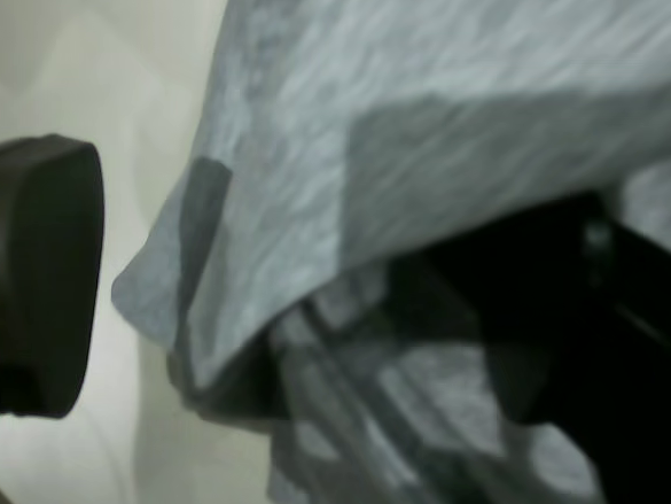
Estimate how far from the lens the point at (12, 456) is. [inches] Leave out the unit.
11.0
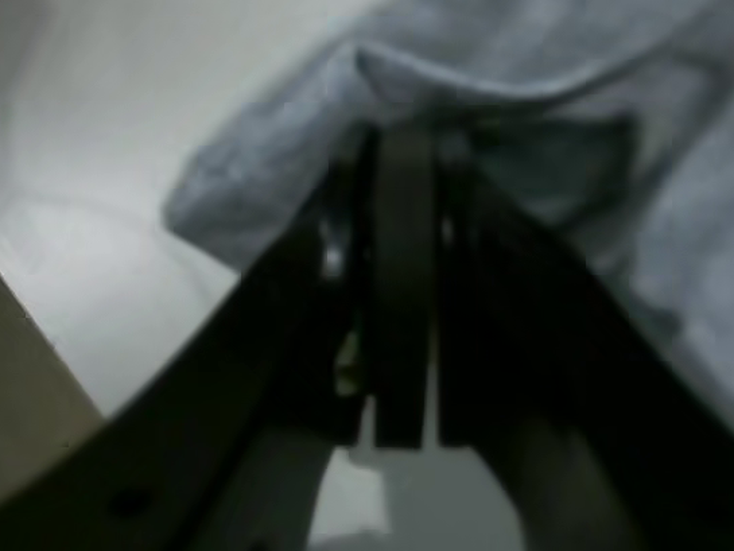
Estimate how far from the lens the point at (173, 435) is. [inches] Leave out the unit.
2.6
